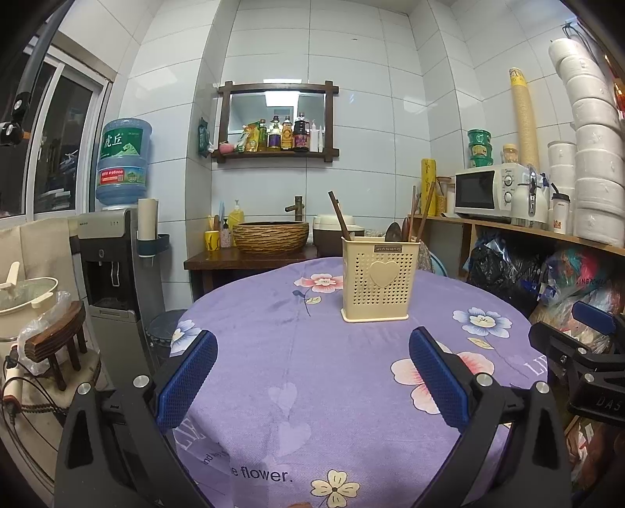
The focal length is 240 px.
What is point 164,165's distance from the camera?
0.90m

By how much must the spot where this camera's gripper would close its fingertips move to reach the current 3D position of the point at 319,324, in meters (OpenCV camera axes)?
(0.011, 0.078, 0.296)

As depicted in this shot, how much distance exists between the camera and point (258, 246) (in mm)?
1033

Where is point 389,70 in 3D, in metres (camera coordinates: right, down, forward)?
(0.554, -1.403, 1.268)

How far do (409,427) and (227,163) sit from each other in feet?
4.91

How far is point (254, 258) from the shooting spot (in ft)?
3.33

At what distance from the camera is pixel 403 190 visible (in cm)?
147.3

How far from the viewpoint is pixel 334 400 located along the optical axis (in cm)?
23.9

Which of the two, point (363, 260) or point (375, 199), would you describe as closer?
point (363, 260)

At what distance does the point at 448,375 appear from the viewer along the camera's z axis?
2.76 inches

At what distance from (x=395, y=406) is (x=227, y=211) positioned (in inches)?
54.58

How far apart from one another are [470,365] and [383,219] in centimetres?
131.6

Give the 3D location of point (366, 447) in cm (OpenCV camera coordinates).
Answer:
(5.0, 17.3, 17.1)

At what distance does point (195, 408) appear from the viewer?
0.21 metres

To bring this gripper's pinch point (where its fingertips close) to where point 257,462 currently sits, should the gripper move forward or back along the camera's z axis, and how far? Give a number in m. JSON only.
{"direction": "forward", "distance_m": 0.021}

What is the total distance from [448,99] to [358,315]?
1.55 m

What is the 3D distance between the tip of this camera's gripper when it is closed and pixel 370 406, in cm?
17.1

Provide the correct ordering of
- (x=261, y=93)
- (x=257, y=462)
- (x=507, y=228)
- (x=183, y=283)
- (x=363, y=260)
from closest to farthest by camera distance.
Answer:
1. (x=257, y=462)
2. (x=363, y=260)
3. (x=507, y=228)
4. (x=183, y=283)
5. (x=261, y=93)

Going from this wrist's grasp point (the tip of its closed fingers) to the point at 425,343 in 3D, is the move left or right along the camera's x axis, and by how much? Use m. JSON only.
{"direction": "right", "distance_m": 0.049}

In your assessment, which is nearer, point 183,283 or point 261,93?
point 183,283

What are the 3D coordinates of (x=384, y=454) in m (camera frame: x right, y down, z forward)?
(0.065, 0.176, 0.159)

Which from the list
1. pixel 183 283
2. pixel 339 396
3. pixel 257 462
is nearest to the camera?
pixel 257 462

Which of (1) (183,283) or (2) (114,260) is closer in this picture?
(2) (114,260)

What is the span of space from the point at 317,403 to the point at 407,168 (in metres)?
1.58

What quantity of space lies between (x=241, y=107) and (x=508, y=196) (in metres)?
1.55

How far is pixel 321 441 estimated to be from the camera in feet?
0.59

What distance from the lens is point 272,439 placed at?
0.18 metres
